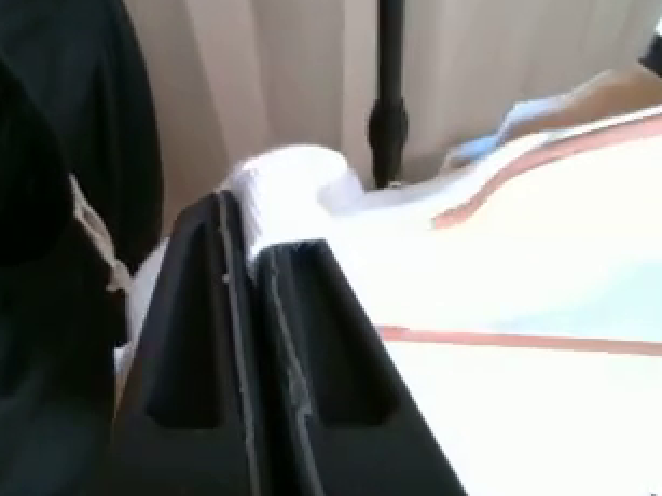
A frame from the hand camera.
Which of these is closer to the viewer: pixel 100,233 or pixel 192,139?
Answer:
Pixel 100,233
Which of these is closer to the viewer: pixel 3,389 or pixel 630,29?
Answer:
Pixel 3,389
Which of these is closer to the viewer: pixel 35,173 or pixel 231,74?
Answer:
Pixel 35,173
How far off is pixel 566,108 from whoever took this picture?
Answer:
59.2 inches
